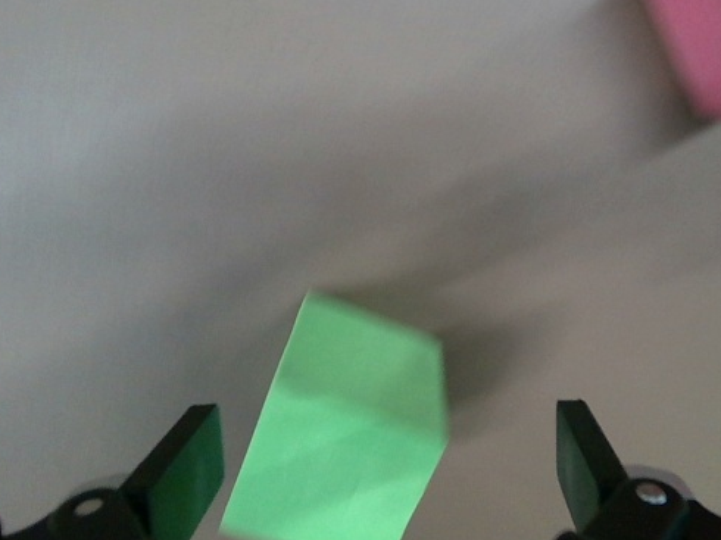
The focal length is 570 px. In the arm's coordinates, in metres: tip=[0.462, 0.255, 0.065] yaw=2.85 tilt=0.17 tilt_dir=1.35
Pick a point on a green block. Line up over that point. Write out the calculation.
Green block: pixel (345, 443)
Where the gripper would land: (397, 300)
Gap right in the picture ≈ -0.015 m
Gap up in the picture ≈ -0.018 m
Picture right, in the arm's axes = (cos(yaw), sin(yaw)) = (cos(2.85), sin(2.85)) = (-0.958, 0.287)
Picture up, in the arm's axes = (-sin(yaw), cos(yaw)) = (-0.287, -0.958)
Move = gap right × picture right + gap up × picture up = -0.015 × (-0.958, 0.287) + (-0.018) × (-0.287, -0.958) = (0.020, 0.013) m
Goal = tip + move = (0.462, 0.255) + (0.020, 0.013) = (0.482, 0.268) m
Length of the move = √(0.020² + 0.013²) = 0.024 m
Lined up before moving (within 0.02 m)? 0.024 ≥ 0.02, so no
